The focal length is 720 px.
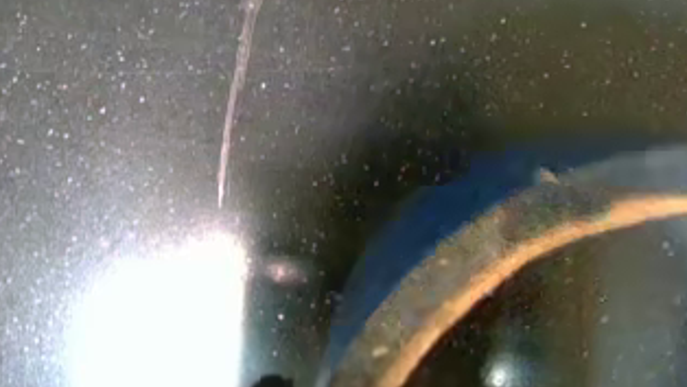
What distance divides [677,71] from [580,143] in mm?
20

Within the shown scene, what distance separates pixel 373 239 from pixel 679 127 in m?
0.055

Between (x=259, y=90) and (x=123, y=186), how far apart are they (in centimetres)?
3.0

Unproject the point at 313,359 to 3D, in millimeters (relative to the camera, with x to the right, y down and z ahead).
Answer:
(-5, 30, 129)

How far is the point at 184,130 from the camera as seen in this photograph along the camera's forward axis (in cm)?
12.6

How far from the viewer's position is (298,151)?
12.5 cm

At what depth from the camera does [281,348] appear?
5.08 inches

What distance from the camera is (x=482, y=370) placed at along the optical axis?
12.7 centimetres

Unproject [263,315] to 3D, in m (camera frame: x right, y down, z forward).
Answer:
(-0.014, 0.022, 0.129)

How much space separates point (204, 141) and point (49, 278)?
3.9 centimetres

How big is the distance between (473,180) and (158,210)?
5.6cm

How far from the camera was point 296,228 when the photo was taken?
4.99 inches

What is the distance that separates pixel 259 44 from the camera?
0.406ft

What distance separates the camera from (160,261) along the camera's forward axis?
0.129m

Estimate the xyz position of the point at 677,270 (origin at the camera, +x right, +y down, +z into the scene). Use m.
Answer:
(0.056, 0.013, 0.123)

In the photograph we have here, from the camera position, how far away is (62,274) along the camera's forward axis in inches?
5.13

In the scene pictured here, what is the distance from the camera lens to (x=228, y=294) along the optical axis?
129 mm

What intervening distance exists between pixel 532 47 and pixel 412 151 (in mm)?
27
